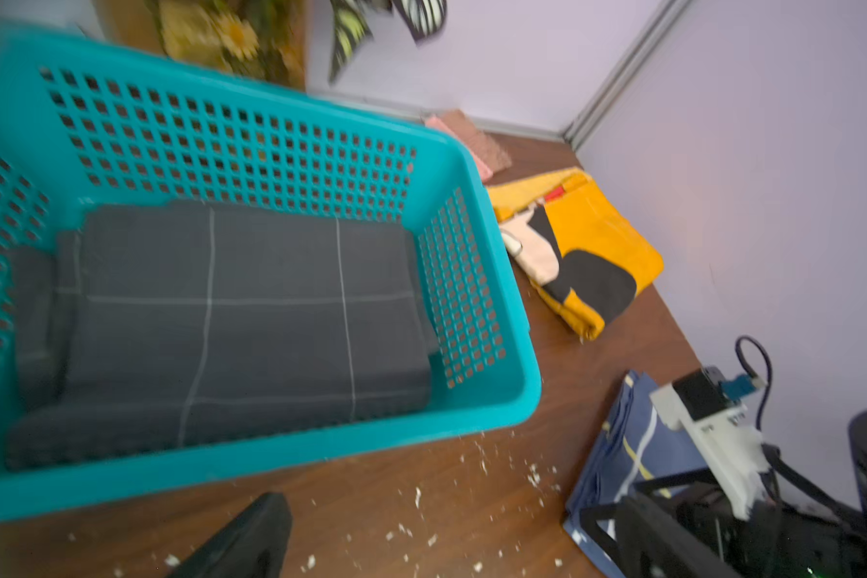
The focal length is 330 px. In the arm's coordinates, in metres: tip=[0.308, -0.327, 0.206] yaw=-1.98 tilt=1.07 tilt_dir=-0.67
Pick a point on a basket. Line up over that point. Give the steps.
Basket: pixel (112, 125)
Going straight down, the gripper lands at: (346, 501)
Gap right in the picture: about -0.203 m
Gap up in the picture: about 0.209 m
Picture right, in the arm's axes = (cos(yaw), sin(yaw)) = (cos(-1.98), sin(-1.98)) = (-0.398, -0.917)
Picture up, in the arm's axes = (-sin(yaw), cos(yaw)) = (0.917, -0.398)
Move = gap right * picture right + gap up * picture up = -0.203 * (-0.398, -0.917) + 0.209 * (0.917, -0.398) = (0.272, 0.103) m
New position = tip + move = (0.308, -0.327) + (0.272, 0.103) = (0.580, -0.224) m
Distance to move = sqrt(0.272^2 + 0.103^2) = 0.291 m
Lined up before the move (within 0.02 m)? 0.291 >= 0.02, so no
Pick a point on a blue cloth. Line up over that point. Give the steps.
Blue cloth: pixel (633, 434)
Going straight down, the gripper lands at: (346, 501)
Gap right in the picture: about 0.308 m
Gap up in the picture: about 0.063 m
Picture right, in the arm's axes = (cos(yaw), sin(yaw)) = (cos(-1.98), sin(-1.98)) = (-0.398, -0.917)
Picture up, in the arm's axes = (-sin(yaw), cos(yaw)) = (0.917, -0.398)
Move = gap right * picture right + gap up * picture up = 0.308 * (-0.398, -0.917) + 0.063 * (0.917, -0.398) = (-0.065, -0.308) m
New position = tip + move = (0.308, -0.327) + (-0.065, -0.308) = (0.243, -0.635) m
Distance to move = sqrt((-0.065)^2 + (-0.308)^2) = 0.315 m
Lined up before the move (within 0.02 m)? 0.315 >= 0.02, so no
